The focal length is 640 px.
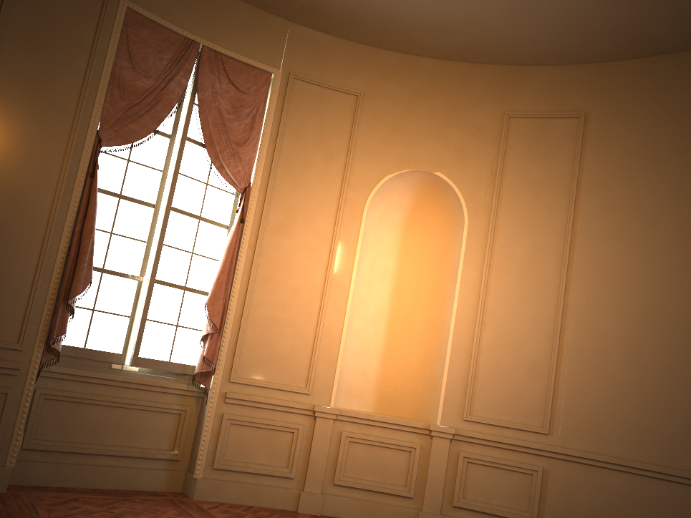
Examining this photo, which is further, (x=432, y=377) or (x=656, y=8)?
(x=432, y=377)

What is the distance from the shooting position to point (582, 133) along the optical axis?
554cm

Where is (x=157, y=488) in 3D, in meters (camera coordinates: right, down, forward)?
(-1.54, 1.88, 5.19)

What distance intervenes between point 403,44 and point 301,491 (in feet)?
13.5

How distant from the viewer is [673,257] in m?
4.87

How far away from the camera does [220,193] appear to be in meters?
5.69

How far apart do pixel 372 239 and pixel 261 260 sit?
1117 mm

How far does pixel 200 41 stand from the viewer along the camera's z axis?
18.1 feet

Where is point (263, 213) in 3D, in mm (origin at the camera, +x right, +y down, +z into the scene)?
(-709, -394, 5586)

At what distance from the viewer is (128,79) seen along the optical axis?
512 centimetres

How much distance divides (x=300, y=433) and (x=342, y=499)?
661mm

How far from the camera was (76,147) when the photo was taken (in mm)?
4843

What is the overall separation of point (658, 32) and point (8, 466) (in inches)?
231

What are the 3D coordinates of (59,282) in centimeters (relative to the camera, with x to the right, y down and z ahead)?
(-208, 17, 472)

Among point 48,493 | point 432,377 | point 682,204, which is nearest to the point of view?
point 48,493

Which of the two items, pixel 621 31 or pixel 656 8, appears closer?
pixel 656 8

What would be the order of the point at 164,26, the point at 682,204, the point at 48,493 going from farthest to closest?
1. the point at 164,26
2. the point at 682,204
3. the point at 48,493

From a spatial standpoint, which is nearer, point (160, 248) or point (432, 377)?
point (160, 248)

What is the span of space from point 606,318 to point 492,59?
261cm

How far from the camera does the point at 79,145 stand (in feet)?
15.9

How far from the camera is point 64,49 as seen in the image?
4788 millimetres

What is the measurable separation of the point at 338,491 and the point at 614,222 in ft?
10.6

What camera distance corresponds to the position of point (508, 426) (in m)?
5.17
